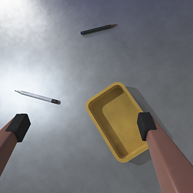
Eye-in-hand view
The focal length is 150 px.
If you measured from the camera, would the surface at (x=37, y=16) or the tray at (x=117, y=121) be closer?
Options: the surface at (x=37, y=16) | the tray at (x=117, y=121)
the tray at (x=117, y=121)
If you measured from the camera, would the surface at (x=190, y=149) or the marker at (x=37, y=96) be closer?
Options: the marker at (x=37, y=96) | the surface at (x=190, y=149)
the surface at (x=190, y=149)
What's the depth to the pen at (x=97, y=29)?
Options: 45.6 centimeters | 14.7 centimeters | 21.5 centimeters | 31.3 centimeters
45.6 centimeters
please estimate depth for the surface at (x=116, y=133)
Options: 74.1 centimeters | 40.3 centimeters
40.3 centimeters
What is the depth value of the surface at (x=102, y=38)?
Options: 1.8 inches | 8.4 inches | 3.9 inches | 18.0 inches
18.0 inches
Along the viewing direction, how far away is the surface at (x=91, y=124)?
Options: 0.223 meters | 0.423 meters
0.423 meters
